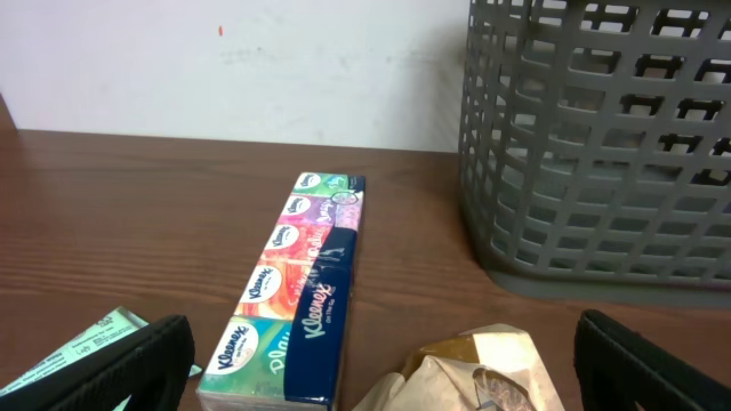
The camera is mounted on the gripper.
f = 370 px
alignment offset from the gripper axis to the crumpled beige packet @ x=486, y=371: Right by 7 centimetres / down by 11 centimetres
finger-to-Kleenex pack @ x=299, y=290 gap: 17 centimetres
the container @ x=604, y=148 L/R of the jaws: Right
